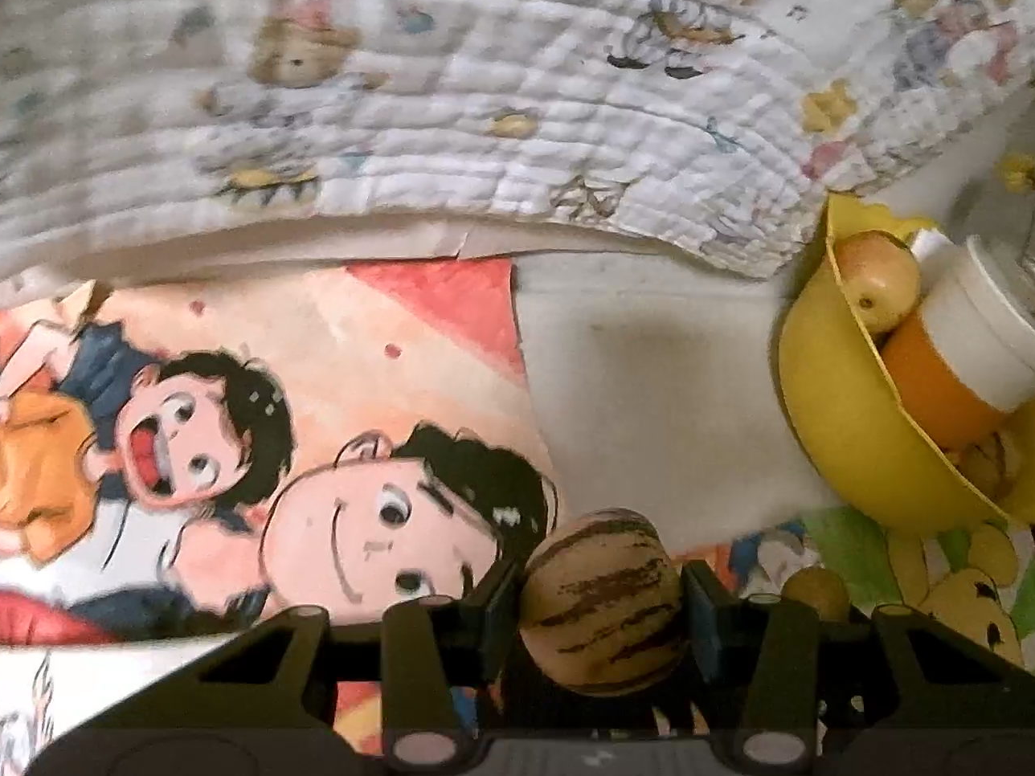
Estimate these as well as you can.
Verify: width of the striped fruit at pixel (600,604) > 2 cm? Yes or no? Yes
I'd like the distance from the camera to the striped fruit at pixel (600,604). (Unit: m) 0.134 m
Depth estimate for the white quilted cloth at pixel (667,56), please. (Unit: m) 0.174 m
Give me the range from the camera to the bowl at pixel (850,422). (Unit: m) 0.275 m
